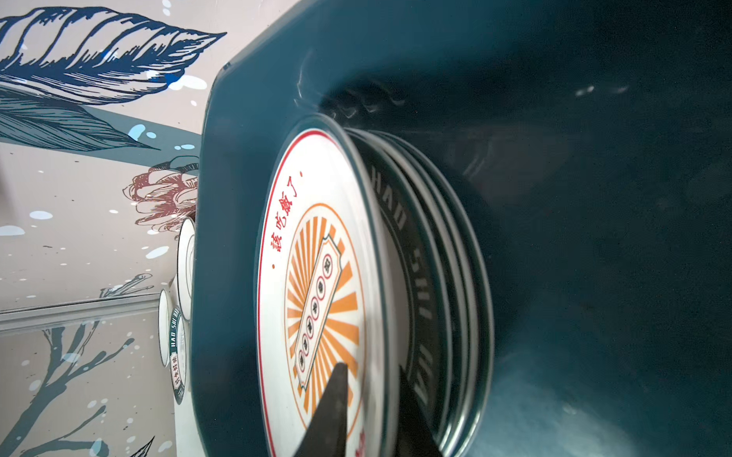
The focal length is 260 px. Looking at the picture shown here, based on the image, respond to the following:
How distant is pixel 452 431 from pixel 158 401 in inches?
35.75

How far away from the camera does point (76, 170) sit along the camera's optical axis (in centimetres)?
35.5

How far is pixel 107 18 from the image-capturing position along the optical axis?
234 millimetres

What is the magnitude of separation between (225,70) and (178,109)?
0.717ft

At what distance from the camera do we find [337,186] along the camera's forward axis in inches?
4.91

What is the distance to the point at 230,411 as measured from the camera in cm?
21.0

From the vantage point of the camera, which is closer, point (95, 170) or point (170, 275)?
point (95, 170)

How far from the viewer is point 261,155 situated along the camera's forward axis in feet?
0.742

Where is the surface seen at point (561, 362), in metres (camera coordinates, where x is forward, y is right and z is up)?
(0.097, 0.072, -0.046)

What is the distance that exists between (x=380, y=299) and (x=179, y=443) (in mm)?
807

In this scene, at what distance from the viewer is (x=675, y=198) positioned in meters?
0.076

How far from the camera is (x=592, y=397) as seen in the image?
9.1cm

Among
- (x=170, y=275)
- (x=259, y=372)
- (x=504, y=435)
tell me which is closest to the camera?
(x=504, y=435)

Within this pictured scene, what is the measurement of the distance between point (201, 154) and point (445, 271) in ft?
0.676

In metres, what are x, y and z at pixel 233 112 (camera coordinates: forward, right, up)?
(0.194, -0.098, 0.081)

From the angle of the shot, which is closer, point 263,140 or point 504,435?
point 504,435

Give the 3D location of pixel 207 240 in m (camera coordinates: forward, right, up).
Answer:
(0.218, -0.131, -0.010)

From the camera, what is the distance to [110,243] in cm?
50.8

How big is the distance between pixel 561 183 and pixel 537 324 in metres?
0.051

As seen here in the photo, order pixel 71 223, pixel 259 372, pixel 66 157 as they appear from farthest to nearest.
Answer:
pixel 71 223
pixel 66 157
pixel 259 372

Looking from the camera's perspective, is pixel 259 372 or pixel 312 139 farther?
pixel 259 372

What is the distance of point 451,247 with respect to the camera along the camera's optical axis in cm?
9.2
